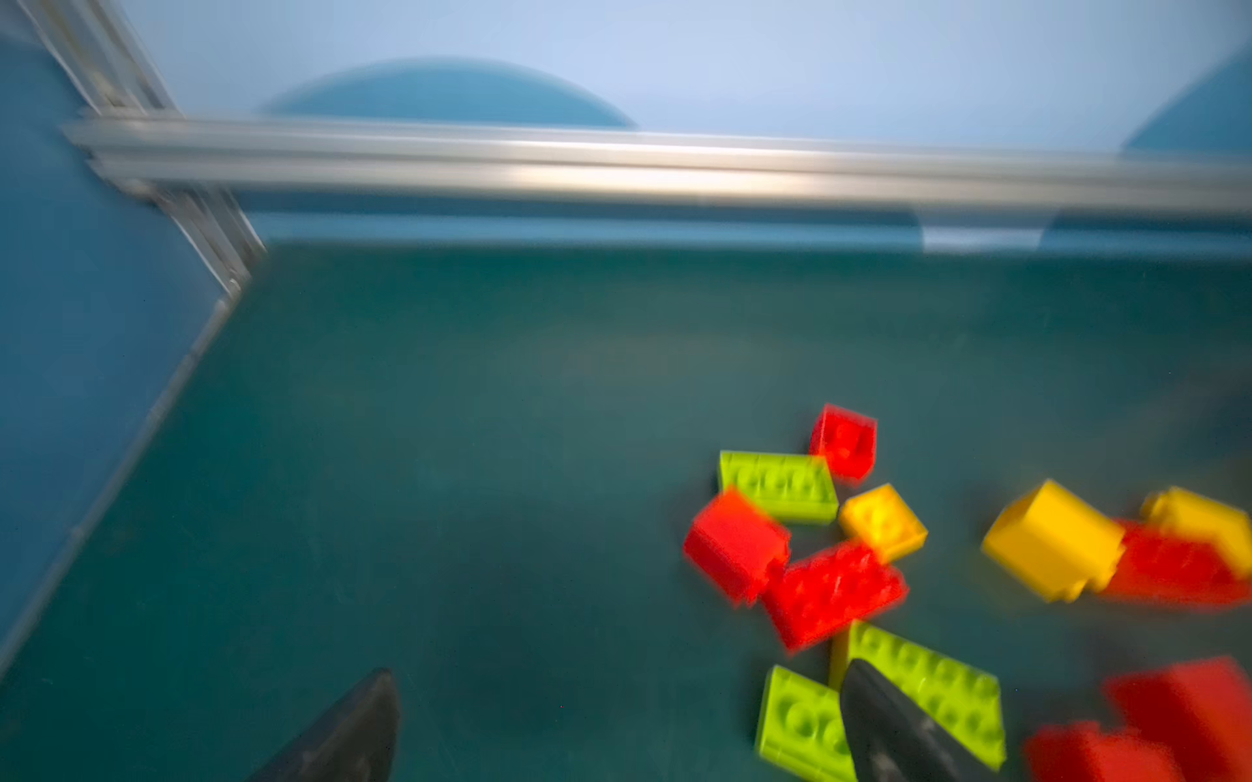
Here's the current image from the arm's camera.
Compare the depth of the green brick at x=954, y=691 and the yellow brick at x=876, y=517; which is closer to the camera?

The closer one is the green brick.

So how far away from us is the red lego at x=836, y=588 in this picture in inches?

About 8 in from the camera.

